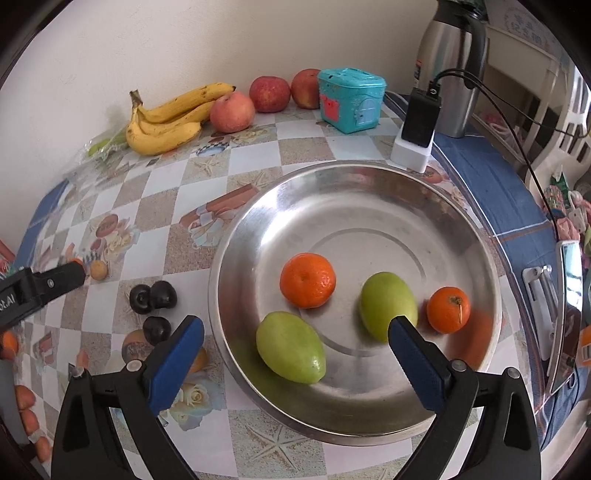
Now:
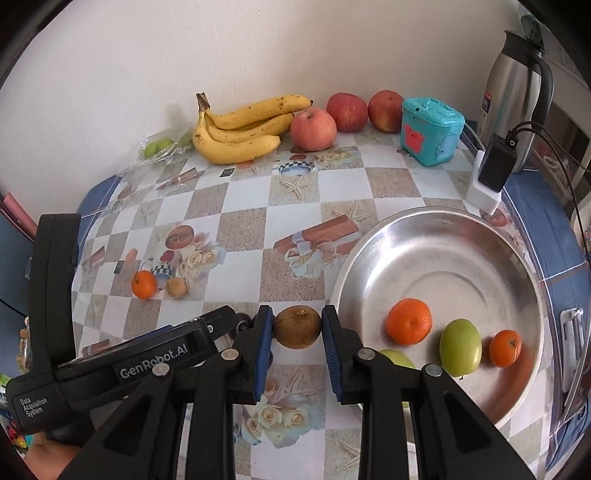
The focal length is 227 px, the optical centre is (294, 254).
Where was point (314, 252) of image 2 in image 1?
[215, 221]
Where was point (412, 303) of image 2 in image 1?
[305, 257]
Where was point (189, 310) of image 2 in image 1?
[108, 290]
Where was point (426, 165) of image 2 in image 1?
[347, 132]
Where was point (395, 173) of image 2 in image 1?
[310, 142]
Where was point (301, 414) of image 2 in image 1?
[201, 391]
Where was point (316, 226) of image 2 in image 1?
[220, 197]
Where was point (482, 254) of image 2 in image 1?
[407, 208]
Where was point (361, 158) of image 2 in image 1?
[276, 133]
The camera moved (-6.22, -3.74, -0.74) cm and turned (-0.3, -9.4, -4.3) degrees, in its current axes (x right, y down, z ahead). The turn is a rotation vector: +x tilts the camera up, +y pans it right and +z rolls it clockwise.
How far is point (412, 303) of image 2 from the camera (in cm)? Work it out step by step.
Match in image 1: (305, 257)
Lens distortion: too large to triangulate
Depth by eye ≈ 16.3 cm
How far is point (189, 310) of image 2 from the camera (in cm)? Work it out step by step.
Match in image 1: (108, 290)
Lens distortion: too large to triangulate
Depth by eye ≈ 23.3 cm
